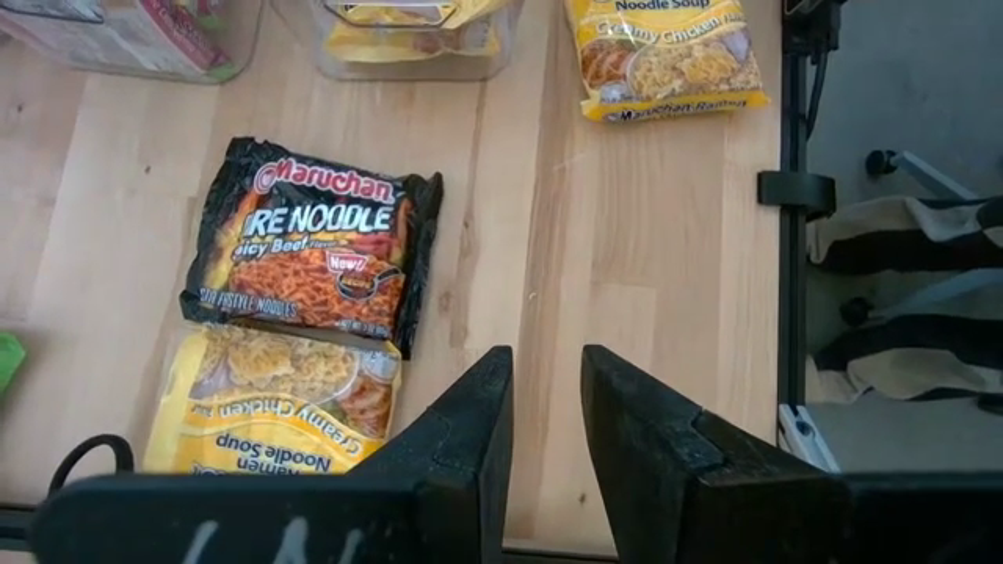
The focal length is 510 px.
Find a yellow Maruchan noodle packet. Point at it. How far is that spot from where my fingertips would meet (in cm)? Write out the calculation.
Where the fingertips would meet: at (553, 375), depth ≈ 11.0 cm
Yellow Maruchan noodle packet: at (666, 57), depth ≈ 34.8 cm
Ahead = object depth - fingertip depth = 34.8 - 11.0 = 23.8 cm
Right of the fingertips ≈ 10.1 cm
Down from the fingertips ≈ -17.8 cm
Distance = sqrt(ahead^2 + right^2 + down^2) = sqrt(23.8^2 + 10.1^2 + (-17.8)^2) = 31.4 cm
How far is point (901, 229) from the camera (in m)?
1.03
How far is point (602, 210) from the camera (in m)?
0.36
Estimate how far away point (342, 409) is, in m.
0.30
